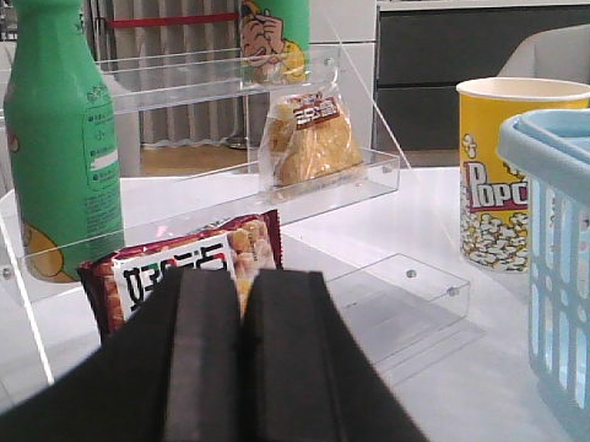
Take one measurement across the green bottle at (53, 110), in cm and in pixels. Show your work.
True size ≈ 6.3 cm
Edge pixels: (4, 117), (111, 102)
Size in pixels = sqrt((111 - 4)^2 + (117 - 102)^2) = 108 px
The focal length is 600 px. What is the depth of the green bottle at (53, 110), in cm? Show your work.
Distance = focal length * true size / size in pixels = 600 * 6.3 / 108 = 35.0 cm
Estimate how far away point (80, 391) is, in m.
0.076
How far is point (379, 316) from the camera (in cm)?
52.9
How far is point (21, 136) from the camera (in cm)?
36.0
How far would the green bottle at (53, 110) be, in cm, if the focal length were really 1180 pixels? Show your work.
Distance = focal length * true size / size in pixels = 1180 * 6.3 / 108 = 68.8 cm
